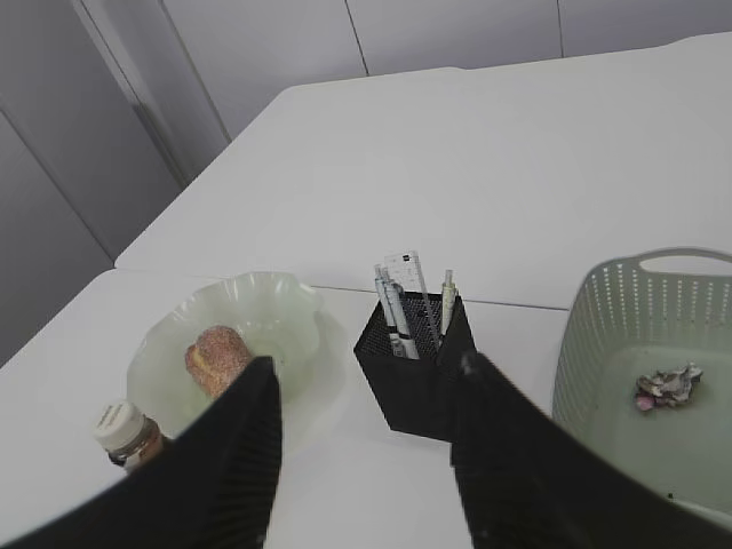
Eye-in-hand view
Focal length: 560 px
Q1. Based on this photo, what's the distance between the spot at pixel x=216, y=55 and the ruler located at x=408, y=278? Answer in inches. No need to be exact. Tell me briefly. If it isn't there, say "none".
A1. Straight line: 43 in.

